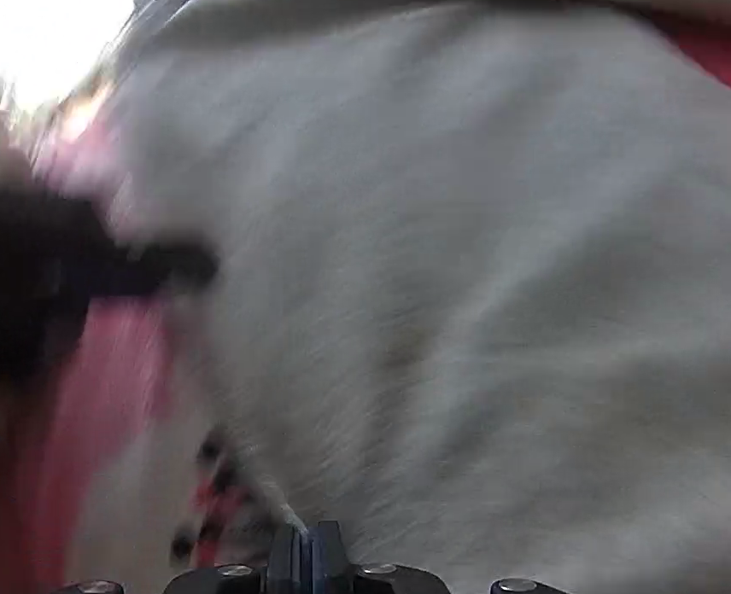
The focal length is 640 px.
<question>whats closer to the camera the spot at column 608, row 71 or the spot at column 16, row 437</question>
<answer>spot at column 608, row 71</answer>
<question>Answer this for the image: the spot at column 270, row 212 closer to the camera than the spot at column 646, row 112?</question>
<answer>no</answer>
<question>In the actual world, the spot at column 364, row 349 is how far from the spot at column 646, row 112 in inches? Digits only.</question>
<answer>4.5</answer>
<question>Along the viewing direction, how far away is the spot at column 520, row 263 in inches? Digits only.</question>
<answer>6.6</answer>
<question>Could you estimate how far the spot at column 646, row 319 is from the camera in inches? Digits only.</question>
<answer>5.3</answer>
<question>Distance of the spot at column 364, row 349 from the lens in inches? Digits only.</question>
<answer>6.9</answer>
